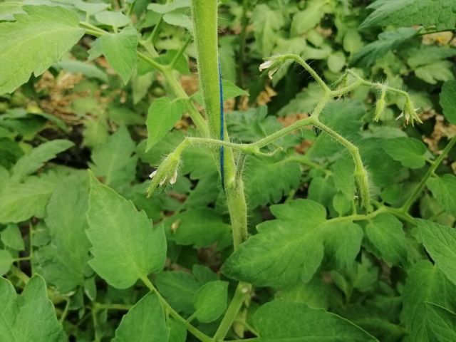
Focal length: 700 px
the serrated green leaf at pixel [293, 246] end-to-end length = 66 millimetres
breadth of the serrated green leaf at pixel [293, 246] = 36 millimetres
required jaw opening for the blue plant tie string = 2 millimetres
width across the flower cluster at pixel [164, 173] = 8 millimetres
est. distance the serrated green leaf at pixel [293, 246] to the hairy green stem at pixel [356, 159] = 70 millimetres
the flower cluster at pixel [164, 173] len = 18 millimetres
